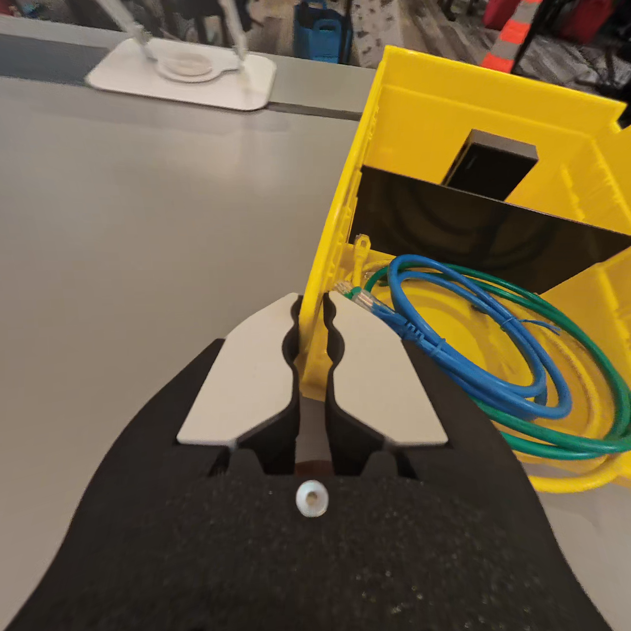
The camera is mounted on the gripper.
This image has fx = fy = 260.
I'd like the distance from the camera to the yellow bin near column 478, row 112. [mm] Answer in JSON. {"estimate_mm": 250}
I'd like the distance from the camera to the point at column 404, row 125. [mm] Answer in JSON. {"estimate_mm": 266}
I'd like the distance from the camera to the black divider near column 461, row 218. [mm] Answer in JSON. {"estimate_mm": 200}
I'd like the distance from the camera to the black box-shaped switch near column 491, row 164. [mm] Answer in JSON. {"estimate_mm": 214}
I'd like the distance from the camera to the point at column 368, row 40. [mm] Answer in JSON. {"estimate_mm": 1710}
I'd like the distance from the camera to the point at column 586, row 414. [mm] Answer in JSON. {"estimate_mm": 174}
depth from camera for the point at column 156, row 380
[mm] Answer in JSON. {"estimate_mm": 179}
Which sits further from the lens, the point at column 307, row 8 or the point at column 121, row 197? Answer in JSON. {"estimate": "point at column 307, row 8"}
